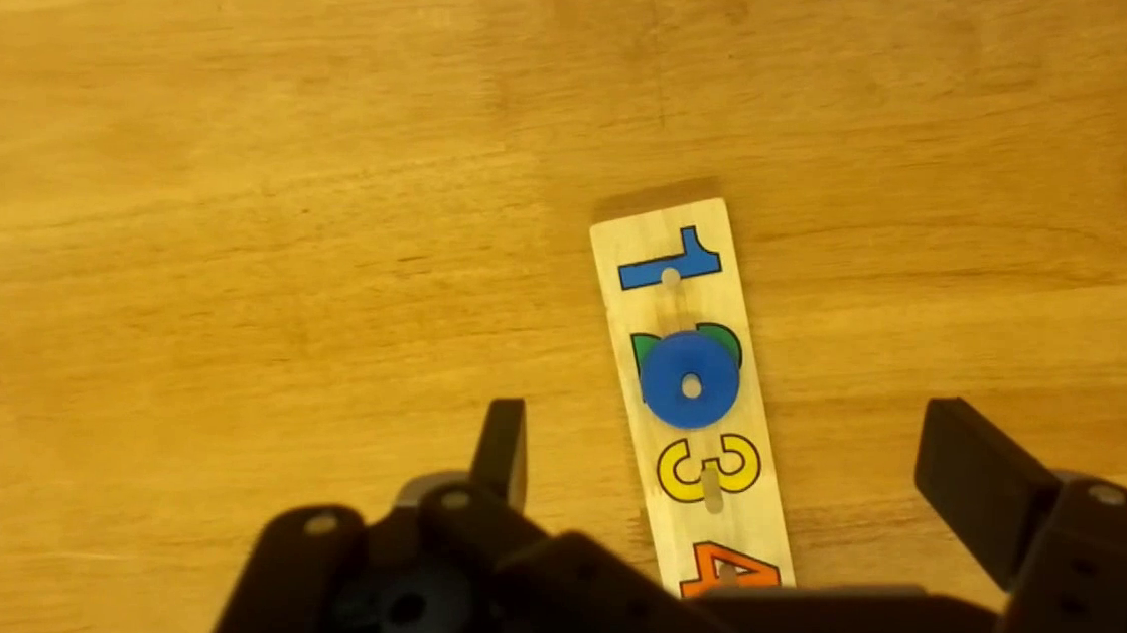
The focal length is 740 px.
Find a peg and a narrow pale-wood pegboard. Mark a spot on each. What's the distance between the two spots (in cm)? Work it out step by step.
Peg: at (691, 386), depth ≈ 28.7 cm
Narrow pale-wood pegboard: at (645, 311), depth ≈ 29.4 cm
Gap across the image ≈ 3.5 cm
Depth gap = 29.4 − 28.7 = 0.7 cm
Total distance = √(gap across the image² + depth gap²) = √(3.5² + 0.7²) = 3.6 cm
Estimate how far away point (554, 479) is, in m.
0.314
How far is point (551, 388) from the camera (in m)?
0.308
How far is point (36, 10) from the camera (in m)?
0.305
